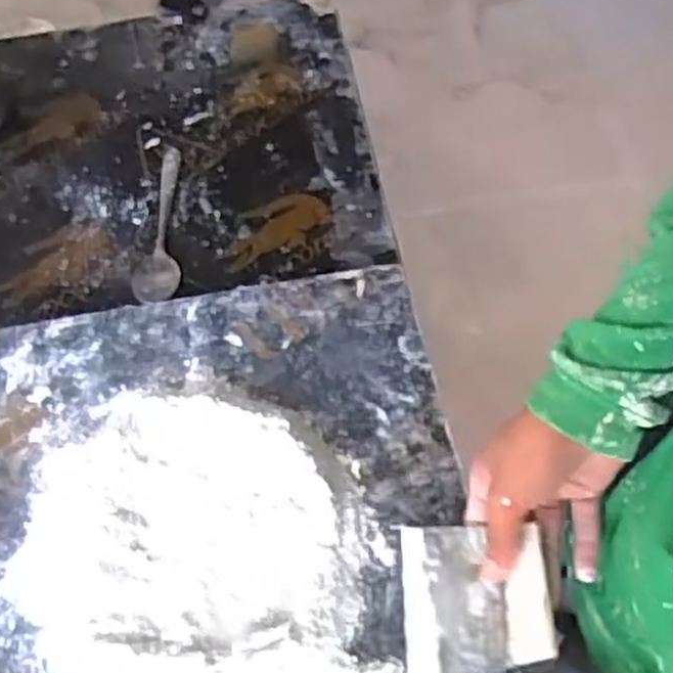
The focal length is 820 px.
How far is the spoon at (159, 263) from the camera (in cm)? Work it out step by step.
Opposite edges: (179, 149), (139, 302)
Actual size across the view ≈ 13.9 cm
Size in pixels = sqrt((179 - 139)^2 + (302 - 149)^2) = 158 px
Depth = focal length * actual size / size in pixels = 820 * 13.9 / 158 = 72.1 cm
